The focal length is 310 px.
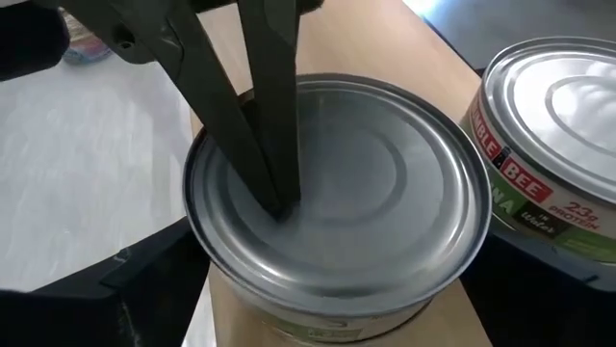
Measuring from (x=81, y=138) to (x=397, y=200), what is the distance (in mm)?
435

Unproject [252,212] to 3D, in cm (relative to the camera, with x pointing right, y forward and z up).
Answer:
(-1.5, 8.5, -1.0)

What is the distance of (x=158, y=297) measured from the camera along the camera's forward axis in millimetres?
71

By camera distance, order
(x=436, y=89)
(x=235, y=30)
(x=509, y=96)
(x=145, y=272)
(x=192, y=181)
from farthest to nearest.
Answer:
(x=235, y=30) → (x=436, y=89) → (x=509, y=96) → (x=192, y=181) → (x=145, y=272)

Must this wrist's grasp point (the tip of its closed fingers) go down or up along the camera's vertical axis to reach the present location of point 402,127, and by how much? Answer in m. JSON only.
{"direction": "up", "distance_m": 0.033}

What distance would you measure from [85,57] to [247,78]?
39.9 cm

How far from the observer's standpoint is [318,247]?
0.080 meters

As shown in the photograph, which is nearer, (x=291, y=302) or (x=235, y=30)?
(x=291, y=302)

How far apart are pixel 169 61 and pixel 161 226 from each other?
28.3 cm

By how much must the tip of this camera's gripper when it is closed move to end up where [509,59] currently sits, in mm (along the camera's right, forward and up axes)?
(71, 17, 65)

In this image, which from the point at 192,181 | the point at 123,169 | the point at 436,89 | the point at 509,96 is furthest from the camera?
the point at 123,169

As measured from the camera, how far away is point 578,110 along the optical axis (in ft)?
0.365

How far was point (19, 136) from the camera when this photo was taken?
0.393 m

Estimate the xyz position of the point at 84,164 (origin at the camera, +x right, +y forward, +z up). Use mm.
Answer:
(-264, 366, 12)

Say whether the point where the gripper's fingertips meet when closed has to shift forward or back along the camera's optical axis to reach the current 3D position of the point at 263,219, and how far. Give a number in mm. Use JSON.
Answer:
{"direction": "back", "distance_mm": 25}

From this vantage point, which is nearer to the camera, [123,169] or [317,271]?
[317,271]

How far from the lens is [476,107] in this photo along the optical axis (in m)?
0.119

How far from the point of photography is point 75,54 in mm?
464

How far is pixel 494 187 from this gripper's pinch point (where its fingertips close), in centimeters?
5.7

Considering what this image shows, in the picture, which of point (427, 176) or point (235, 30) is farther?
point (235, 30)

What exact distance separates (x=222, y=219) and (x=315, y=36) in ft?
0.686

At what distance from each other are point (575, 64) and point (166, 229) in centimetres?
16.4

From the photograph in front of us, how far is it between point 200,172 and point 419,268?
6.5 cm

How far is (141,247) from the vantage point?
76 millimetres

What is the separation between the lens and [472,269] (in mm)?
90

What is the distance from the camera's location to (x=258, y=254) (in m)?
0.079

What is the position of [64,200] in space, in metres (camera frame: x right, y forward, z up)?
(-0.264, 0.336, -0.029)
